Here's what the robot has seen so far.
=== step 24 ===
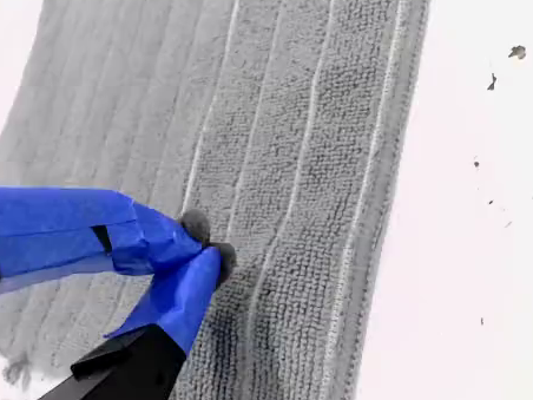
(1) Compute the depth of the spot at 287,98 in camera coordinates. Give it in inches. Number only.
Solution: 6.0
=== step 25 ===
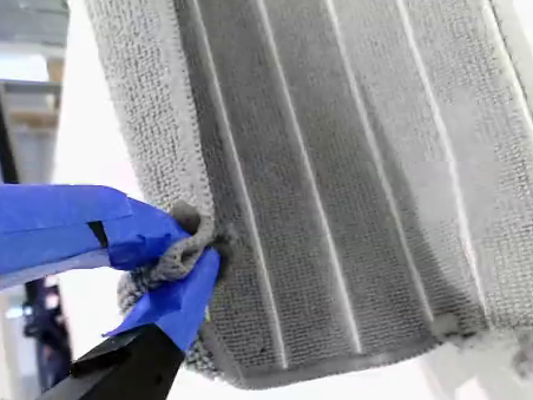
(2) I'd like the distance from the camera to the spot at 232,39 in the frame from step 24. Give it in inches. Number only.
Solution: 6.8
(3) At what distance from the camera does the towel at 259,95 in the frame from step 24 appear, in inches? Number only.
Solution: 6.2
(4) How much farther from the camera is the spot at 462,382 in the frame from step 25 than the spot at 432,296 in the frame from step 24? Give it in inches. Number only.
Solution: 2.3
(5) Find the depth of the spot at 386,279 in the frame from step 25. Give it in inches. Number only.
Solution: 6.5
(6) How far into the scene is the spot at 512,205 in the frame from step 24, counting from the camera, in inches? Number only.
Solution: 4.5
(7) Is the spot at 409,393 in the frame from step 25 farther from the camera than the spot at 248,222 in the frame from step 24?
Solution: yes
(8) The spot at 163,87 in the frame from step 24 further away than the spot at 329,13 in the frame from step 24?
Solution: yes
